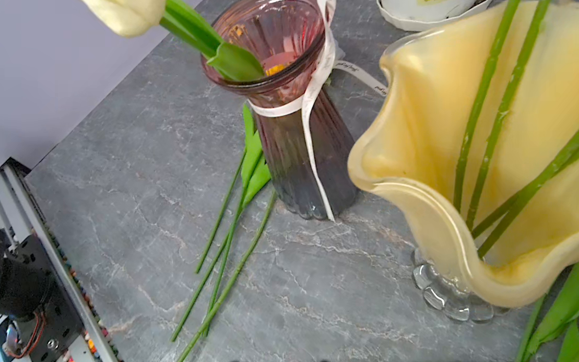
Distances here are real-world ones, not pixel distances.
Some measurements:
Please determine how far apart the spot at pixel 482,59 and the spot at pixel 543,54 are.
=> 1.1 inches
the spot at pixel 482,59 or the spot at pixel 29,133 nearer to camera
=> the spot at pixel 482,59
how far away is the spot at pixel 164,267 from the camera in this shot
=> 17.4 inches
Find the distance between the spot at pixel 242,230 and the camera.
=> 17.1 inches
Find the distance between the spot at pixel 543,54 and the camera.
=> 7.5 inches
